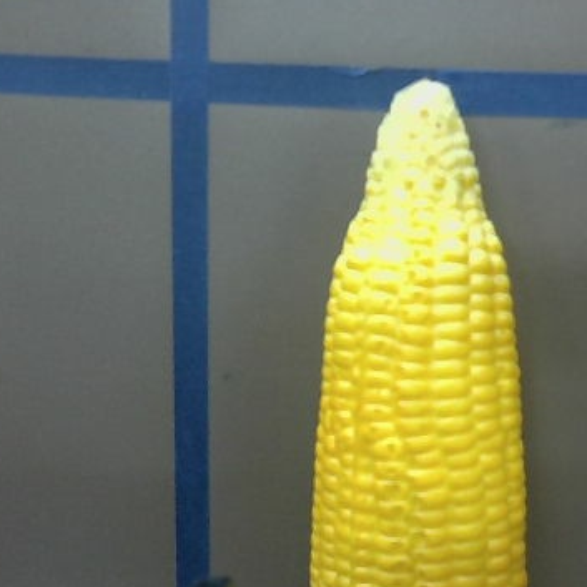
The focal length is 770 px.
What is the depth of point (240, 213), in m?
0.192
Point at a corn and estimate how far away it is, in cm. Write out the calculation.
Position in the image: (421, 481)
Edge pixels: (321, 396), (517, 396)
Span in the image = 517 - 321 = 196 px
Physical span ≈ 4.2 cm
Distance = focal length × physical span / span in the image = 770 × 4.2 / 196 = 16.5 cm
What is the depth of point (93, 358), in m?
0.205
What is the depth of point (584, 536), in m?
0.195
